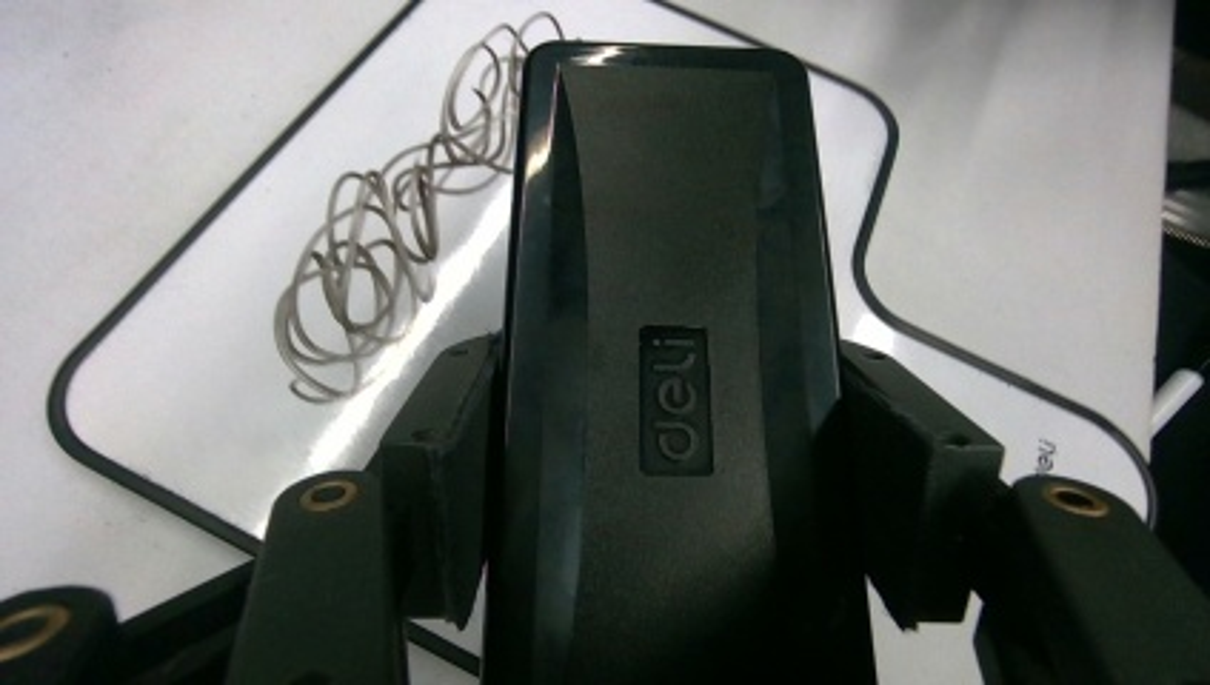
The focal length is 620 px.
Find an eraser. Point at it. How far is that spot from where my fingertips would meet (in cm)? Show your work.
Where the fingertips would meet: pixel (658, 383), depth ≈ 11.4 cm
Eraser: pixel (672, 355), depth ≈ 7.9 cm
Forward = object depth − fingertip depth = 7.9 − 11.4 = -3.5 cm
Right of the fingertips ≈ -0.1 cm
Down from the fingertips ≈ -0.6 cm
Total distance = √(forward² + right² + down²) = √((-3.5)² + (-0.1)² + (-0.6)²) = 3.6 cm
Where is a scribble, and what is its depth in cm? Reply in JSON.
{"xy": [378, 264], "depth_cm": 16.1}
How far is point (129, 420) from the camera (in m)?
0.139
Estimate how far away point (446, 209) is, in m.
0.169
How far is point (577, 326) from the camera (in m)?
0.080
